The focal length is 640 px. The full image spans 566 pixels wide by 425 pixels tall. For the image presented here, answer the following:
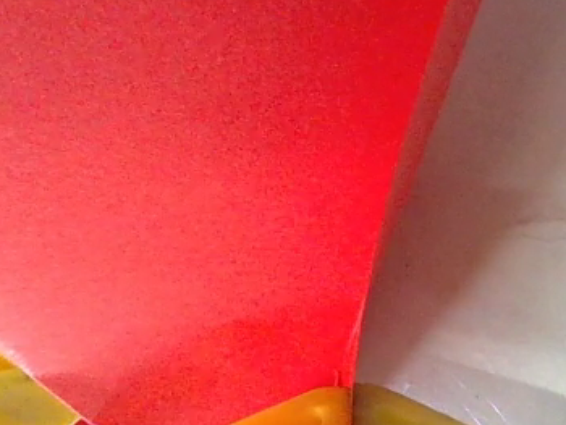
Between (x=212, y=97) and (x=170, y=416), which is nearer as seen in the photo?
(x=212, y=97)

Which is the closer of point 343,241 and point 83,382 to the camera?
point 343,241

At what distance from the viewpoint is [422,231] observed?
10.5 cm

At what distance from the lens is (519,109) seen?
0.09 m

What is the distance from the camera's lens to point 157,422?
130 mm

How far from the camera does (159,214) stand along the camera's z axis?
3.82 inches

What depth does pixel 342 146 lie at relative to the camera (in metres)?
0.08

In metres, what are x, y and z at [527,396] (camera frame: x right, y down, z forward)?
(0.041, 0.031, 0.104)

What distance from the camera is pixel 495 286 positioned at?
100mm

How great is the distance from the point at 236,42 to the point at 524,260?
0.176 ft

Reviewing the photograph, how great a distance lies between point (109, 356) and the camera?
0.12m

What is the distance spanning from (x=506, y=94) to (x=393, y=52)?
22 mm

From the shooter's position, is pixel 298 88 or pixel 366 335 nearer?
pixel 298 88

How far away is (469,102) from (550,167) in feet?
0.05

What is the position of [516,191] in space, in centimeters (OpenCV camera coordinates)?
(3.4, -0.3, 9.0)

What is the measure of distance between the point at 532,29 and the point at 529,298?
41mm

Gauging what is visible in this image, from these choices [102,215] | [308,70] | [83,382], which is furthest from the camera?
[83,382]

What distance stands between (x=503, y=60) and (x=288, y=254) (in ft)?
0.14

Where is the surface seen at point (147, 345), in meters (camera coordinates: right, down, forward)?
(-0.024, 0.023, 0.116)

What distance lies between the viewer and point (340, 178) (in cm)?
8.7

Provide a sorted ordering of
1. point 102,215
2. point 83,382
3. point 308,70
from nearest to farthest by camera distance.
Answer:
point 308,70 → point 102,215 → point 83,382

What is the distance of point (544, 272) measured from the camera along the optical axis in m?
0.09

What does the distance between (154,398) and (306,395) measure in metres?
0.05
